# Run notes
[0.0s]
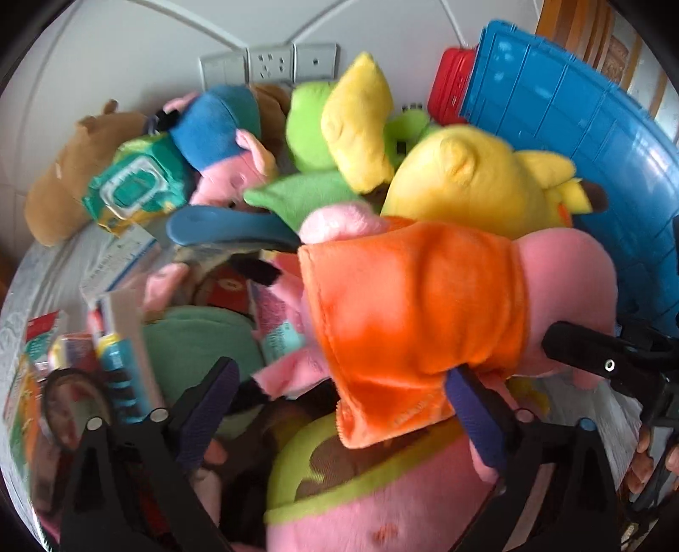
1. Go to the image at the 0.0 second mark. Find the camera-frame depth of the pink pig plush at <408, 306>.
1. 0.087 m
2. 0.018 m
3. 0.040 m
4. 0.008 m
1
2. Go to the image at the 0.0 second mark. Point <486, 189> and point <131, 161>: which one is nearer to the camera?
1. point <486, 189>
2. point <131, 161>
1
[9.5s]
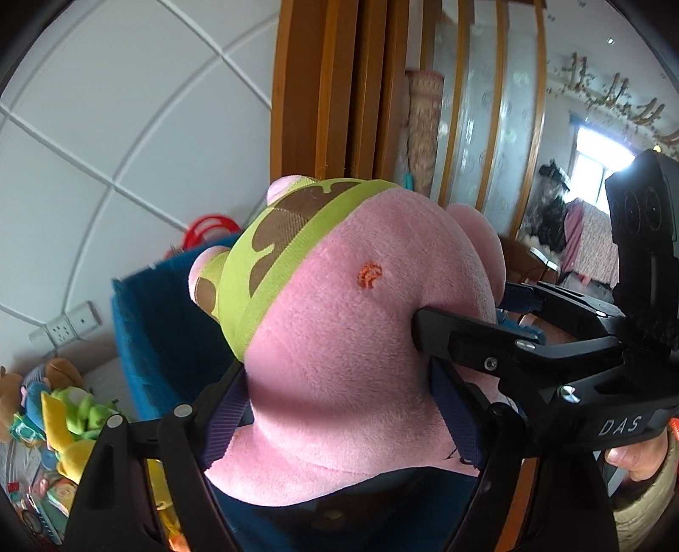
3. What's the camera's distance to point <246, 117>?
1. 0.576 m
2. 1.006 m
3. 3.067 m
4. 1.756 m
1
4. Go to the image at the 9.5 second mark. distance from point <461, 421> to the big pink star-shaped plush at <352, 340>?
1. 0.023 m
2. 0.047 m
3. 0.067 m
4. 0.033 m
2
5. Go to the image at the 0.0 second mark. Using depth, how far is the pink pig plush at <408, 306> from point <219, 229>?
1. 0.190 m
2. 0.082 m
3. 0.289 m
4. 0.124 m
1
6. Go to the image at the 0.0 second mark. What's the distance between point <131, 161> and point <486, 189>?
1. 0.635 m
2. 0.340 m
2
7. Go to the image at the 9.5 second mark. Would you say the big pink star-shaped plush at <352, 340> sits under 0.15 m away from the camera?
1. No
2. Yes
2
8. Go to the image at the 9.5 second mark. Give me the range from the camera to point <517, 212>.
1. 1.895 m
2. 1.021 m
2
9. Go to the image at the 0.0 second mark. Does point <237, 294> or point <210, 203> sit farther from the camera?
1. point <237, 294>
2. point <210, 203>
2
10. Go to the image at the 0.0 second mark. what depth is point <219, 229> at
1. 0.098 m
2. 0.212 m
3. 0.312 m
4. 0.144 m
2
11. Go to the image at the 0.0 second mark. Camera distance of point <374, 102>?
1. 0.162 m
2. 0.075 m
1
